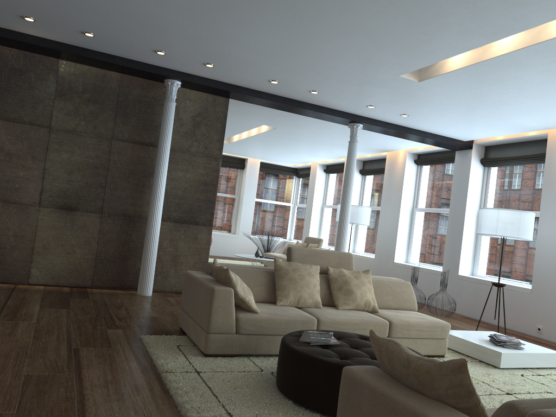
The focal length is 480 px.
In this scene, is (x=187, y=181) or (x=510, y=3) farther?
(x=187, y=181)

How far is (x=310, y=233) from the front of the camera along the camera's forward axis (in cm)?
1362

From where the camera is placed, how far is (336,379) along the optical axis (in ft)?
9.64

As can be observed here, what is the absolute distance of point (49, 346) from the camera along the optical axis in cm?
372

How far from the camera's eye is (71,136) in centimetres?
624

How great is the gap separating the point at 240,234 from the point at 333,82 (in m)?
8.88

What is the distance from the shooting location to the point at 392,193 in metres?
10.4

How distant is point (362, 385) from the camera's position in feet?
6.32

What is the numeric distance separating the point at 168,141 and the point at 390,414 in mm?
5320

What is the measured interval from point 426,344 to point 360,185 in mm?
7566

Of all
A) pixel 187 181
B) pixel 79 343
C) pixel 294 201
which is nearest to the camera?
pixel 79 343

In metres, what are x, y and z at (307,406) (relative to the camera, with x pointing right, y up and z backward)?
(0.19, -1.24, -3.02)

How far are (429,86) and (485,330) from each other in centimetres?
368

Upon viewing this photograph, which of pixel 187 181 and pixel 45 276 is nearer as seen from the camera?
pixel 45 276

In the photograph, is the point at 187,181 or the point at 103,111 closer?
the point at 103,111

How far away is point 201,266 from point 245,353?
3.11 metres

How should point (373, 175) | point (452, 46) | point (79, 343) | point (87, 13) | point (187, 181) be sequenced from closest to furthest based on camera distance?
1. point (79, 343)
2. point (452, 46)
3. point (87, 13)
4. point (187, 181)
5. point (373, 175)

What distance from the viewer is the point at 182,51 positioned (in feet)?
18.3

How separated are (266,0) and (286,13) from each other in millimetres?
264

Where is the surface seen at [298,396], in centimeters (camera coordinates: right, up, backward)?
(13, -120, -307)

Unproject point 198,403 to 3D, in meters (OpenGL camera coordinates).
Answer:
(-0.48, -1.18, -2.92)

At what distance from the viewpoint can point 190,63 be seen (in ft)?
19.5

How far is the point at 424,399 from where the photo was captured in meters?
1.76
